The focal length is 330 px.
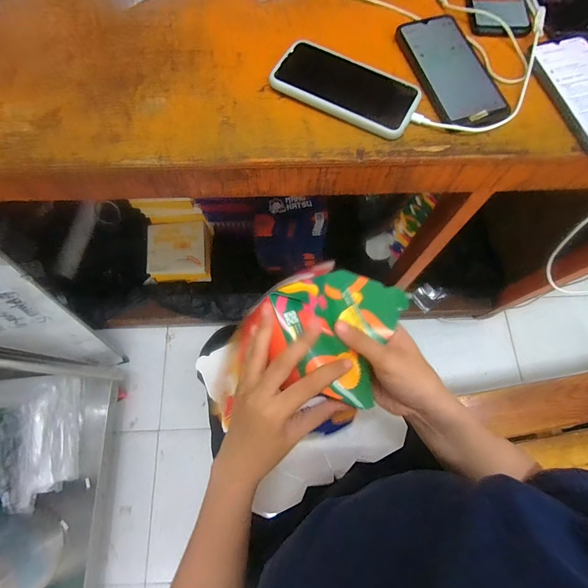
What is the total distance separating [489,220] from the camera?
98.2 cm

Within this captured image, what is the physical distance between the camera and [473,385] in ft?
3.794

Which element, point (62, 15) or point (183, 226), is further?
point (183, 226)

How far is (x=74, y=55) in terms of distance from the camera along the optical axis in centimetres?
42.3

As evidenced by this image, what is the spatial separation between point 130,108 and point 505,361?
52.10 inches

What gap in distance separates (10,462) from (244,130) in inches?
32.27

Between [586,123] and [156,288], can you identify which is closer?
[586,123]

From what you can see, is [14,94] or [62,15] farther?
[62,15]

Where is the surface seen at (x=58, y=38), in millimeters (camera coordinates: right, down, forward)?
(-312, -339, 432)

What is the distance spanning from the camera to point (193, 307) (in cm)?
105.1

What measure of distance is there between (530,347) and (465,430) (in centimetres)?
128.2

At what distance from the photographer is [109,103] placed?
0.396 metres

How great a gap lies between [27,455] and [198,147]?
79.8 centimetres

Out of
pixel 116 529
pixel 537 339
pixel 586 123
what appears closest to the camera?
pixel 586 123

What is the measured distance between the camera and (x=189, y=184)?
40.0cm

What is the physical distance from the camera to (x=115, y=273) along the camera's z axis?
111.6cm

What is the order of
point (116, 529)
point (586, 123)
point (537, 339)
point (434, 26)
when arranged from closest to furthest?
point (586, 123)
point (434, 26)
point (116, 529)
point (537, 339)

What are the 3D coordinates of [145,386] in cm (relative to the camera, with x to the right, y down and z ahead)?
(-50.9, 31.5, 111.5)

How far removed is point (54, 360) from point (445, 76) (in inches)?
34.12

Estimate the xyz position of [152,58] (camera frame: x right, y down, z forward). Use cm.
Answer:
(-18.3, -30.3, 41.9)

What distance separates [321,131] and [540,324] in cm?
129.8

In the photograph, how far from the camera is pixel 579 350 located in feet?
3.936

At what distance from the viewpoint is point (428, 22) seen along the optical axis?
42.6 cm
